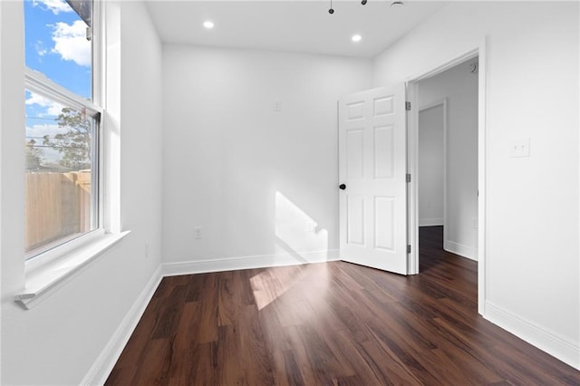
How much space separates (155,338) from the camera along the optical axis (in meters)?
1.94

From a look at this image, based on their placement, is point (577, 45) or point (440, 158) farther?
point (440, 158)

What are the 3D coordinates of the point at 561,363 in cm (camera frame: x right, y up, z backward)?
(156, -98, -166)

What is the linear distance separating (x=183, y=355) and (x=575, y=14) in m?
3.04

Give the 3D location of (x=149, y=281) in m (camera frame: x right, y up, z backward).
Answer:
(-1.27, -0.80, -2.60)

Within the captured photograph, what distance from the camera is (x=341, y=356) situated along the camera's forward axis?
173 centimetres

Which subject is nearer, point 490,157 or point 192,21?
point 490,157

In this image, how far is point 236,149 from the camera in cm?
338

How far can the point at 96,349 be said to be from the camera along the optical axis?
147cm

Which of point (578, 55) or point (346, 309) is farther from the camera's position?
point (346, 309)

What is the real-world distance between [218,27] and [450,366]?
3.37 metres

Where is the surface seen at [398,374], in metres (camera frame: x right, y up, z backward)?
(0.59, -0.99, -1.58)

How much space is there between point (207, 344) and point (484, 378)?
5.28 feet

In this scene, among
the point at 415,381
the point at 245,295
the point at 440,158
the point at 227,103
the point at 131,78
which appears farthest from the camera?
the point at 440,158

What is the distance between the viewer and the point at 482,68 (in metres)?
2.23

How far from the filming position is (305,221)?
3.60 m

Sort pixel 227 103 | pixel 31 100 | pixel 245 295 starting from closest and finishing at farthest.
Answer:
pixel 31 100, pixel 245 295, pixel 227 103

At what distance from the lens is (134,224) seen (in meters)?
2.13

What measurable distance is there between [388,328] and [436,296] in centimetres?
81

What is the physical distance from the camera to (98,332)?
1494 mm

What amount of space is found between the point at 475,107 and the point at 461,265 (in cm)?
202

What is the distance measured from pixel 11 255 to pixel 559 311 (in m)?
2.66

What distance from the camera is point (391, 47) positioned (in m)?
3.41
